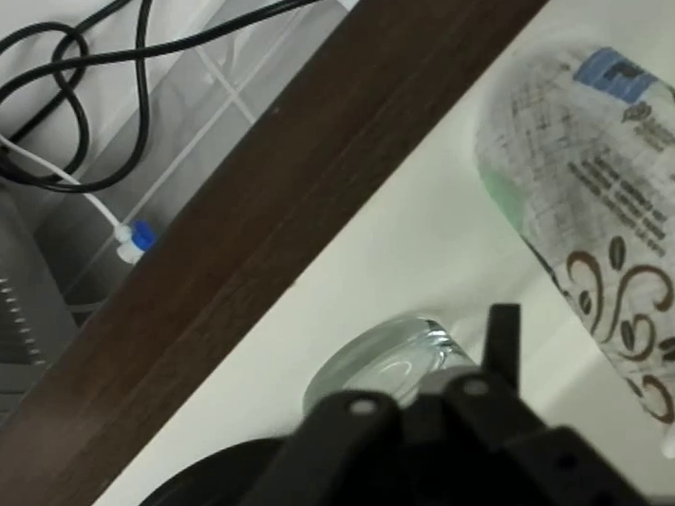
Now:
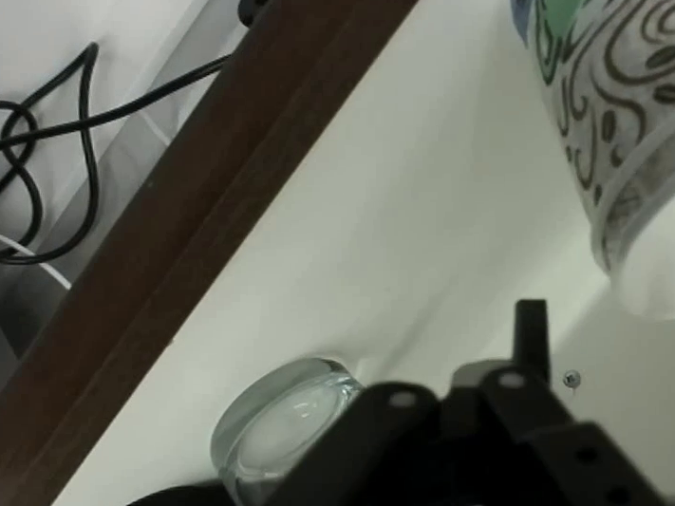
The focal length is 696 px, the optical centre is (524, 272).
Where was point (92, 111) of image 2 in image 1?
[149, 41]
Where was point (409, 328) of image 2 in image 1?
[505, 296]
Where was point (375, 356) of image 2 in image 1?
[471, 318]
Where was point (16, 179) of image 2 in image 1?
[64, 104]
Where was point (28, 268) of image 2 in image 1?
[71, 196]
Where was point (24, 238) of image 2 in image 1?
[69, 166]
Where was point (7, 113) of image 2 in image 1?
[59, 36]
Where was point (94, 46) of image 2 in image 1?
out of view
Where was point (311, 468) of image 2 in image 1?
on the gripper
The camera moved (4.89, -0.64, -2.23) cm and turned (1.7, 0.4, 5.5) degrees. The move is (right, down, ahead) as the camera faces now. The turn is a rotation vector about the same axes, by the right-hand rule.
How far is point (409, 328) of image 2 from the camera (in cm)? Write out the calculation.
In image 1: (505, 296)
Lens distortion: small
With the camera's turn undone = (505, 296) rotated by (-1.7, -0.4, -5.5) degrees = (503, 319)
Disparity in x = 503 - 409 = 94 px
Pixels from centre = 503 - 524 = -21 px
Depth = (focal length * move right - pixels from centre * move ahead) / disparity = (696 * 4.89 - (-21) * (-2.23)) / 94 = (3403.44 - 46.83) / 94 = 3356.61 / 94 = 35.7 cm
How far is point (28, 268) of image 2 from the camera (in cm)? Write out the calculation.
In image 1: (71, 196)
Lens distortion: small
With the camera's turn undone = (71, 196) rotated by (-1.7, -0.4, -5.5) degrees = (61, 261)
Disparity in x = 61 - 28 = 33 px
Pixels from centre = 61 - 524 = -463 px
Depth = (focal length * move right - pixels from centre * move ahead) / disparity = (696 * 4.89 - (-463) * (-2.23)) / 33 = (3403.44 - 1032.49) / 33 = 2370.95 / 33 = 71.8 cm
